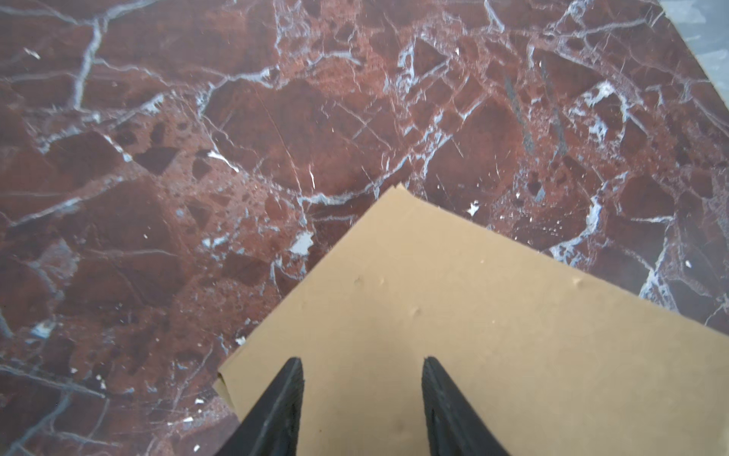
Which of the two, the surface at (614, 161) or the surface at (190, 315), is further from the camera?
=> The surface at (614, 161)
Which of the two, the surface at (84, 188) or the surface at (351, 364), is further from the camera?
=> The surface at (84, 188)
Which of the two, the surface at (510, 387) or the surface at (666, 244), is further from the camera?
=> The surface at (666, 244)
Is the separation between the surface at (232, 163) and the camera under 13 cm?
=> No
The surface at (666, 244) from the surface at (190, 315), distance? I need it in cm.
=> 45.1 cm
